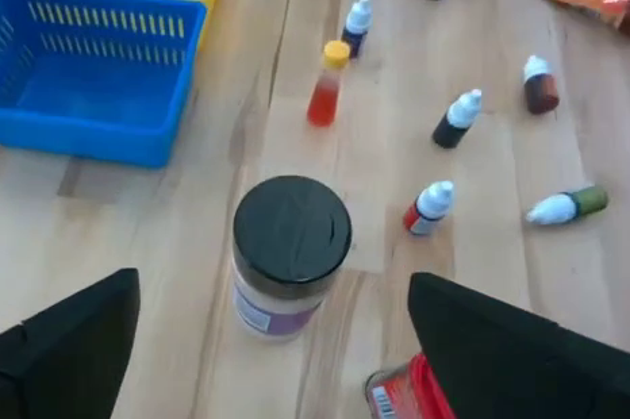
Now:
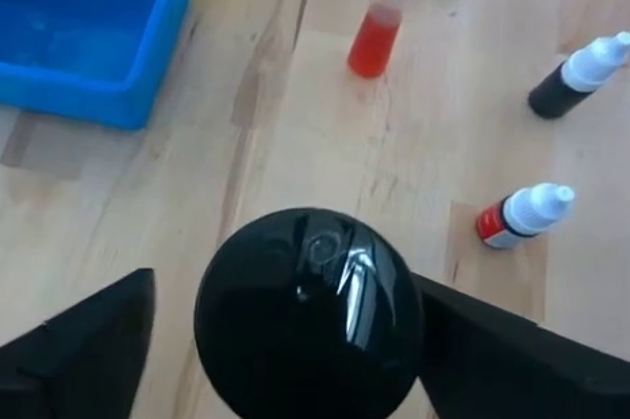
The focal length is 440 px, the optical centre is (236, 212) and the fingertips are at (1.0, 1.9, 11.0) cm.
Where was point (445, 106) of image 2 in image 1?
[377, 142]
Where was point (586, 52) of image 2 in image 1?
[458, 102]
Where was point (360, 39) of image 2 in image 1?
[314, 100]
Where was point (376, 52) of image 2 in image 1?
[326, 108]
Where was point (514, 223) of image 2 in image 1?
[424, 211]
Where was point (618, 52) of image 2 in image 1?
[475, 101]
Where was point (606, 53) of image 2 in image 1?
[468, 102]
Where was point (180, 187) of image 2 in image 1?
[192, 207]
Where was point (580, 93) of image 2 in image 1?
[461, 129]
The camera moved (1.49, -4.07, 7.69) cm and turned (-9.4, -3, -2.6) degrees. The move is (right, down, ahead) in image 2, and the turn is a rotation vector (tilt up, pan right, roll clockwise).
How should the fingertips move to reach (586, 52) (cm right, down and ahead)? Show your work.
Match in image 1: (458, 102)
Lens distortion: small
Corrected for the turn = (458, 102) rotated by (9.4, 3, 2.6) degrees = (508, 29)
Shift in x = 508 − 586 = -78 px
Pixels from centre = 508 − 236 = 272 px
Depth = (focal length × move right − pixels from centre × move ahead) ÷ shift = (440 × 1.49 − 272 × 7.69) ÷ (-78) = (655.6 − 2091.68) ÷ (-78) = -1436.08 ÷ (-78) = 18.4 cm
Right of the camera ≈ 14.9 cm
Down from the camera ≈ -6.8 cm
From the fingertips = (right, down, depth) − fingertips = (14.9, -6.8, 18.4) − (1.0, 1.9, 11.0) = (13.9, -8.7, 7.4) cm
Between the fingers? no
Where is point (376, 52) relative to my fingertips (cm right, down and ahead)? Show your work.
Match in image 1: (326, 108)
Lens distortion: small, but there's too little parallax to triangulate reliably
Estimated depth ≈ 20.9 cm
Right of the camera = (x − centre x) × depth ÷ focal length = (376 − 236) × 20.9 ÷ 440 = 6.7 cm
Down from the camera = (y − centre y) × depth ÷ focal length = (52 − 212) × 20.9 ÷ 440 = -7.6 cm
From the fingertips = (right, down, depth) − fingertips = (6.7, -7.6, 20.9) − (1.0, 1.9, 11.0) = (5.7, -9.5, 9.9) cm
Between the fingers? no
